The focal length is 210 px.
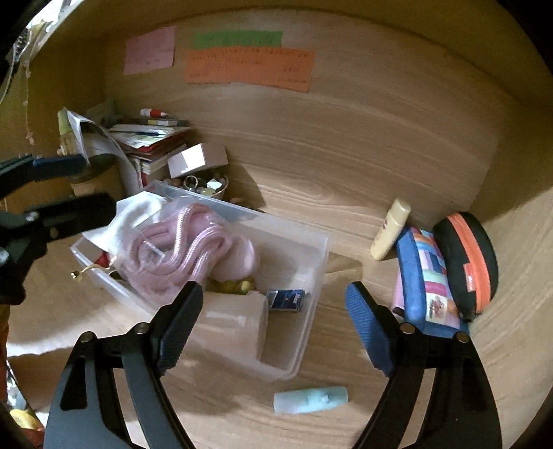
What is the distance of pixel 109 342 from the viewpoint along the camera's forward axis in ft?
0.186

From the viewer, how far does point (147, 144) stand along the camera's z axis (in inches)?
9.11

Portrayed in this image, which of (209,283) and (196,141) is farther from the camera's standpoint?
(196,141)

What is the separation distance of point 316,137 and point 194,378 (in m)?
0.321

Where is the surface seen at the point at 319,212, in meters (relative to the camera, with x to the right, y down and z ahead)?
(0.075, -0.030, 0.340)

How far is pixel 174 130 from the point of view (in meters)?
0.266

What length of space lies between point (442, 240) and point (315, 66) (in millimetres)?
286

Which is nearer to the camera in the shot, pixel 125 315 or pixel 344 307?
pixel 125 315

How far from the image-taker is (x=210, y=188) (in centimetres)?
29.4

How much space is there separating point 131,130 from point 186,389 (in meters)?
0.348

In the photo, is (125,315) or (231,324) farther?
(125,315)

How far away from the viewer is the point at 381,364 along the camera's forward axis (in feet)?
0.198

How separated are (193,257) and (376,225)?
0.284m

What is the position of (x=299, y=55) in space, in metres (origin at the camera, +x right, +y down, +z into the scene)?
(0.034, -0.228, 0.207)

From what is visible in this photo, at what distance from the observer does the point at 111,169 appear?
0.766 feet

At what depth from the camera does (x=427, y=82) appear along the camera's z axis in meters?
0.172

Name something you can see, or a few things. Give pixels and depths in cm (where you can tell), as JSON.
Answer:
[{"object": "pale blue tube", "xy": [310, 398], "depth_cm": 14.3}, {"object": "desk", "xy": [345, 192], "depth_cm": 30.9}, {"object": "bagged pink cord", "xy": [180, 248]}, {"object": "small blue box", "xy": [287, 301], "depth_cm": 21.2}, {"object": "clear plastic bin", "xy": [312, 276]}, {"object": "clear cup", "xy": [231, 321]}]

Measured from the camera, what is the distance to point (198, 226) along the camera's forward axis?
0.184m
